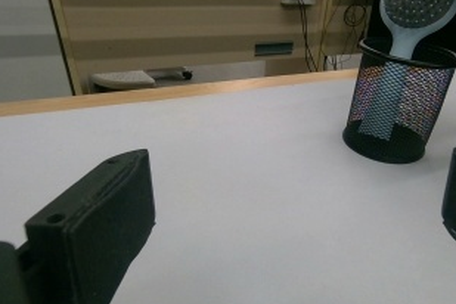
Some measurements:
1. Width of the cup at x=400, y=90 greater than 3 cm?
Yes.
